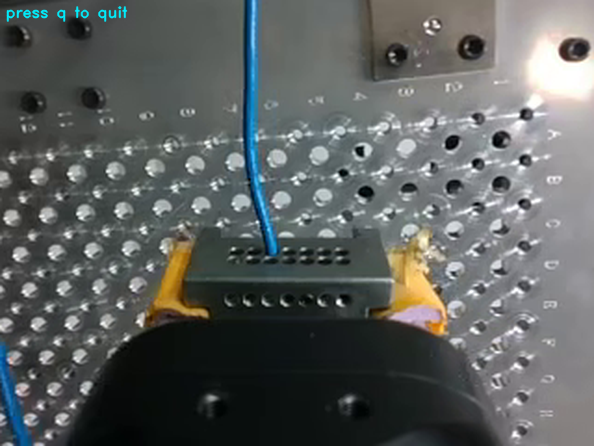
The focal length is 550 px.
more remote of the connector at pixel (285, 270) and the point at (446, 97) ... the point at (446, 97)
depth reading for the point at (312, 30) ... 0.245 meters
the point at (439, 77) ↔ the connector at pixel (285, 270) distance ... 0.158 meters
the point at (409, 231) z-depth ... 0.265 meters
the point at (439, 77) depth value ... 0.245 meters
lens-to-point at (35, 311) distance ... 0.299 meters
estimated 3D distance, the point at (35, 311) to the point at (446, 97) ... 0.237 meters
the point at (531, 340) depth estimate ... 0.274 meters
